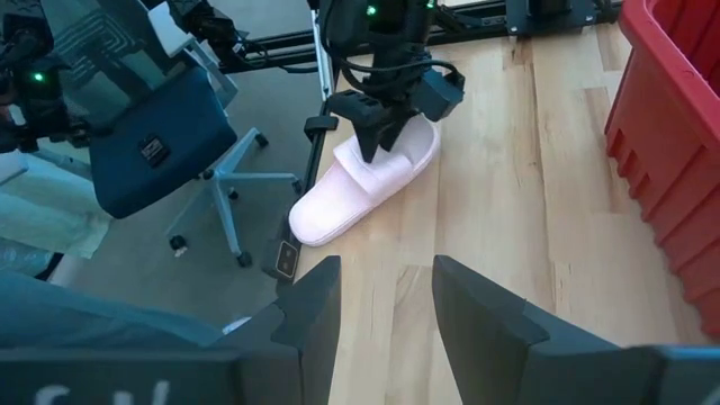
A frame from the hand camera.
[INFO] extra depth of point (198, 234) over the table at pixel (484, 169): 1.084 m
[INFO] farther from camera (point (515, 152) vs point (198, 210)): point (198, 210)
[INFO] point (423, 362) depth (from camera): 0.426 m
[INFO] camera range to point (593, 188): 0.459 m
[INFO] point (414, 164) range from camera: 0.517 m
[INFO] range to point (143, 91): 1.336 m
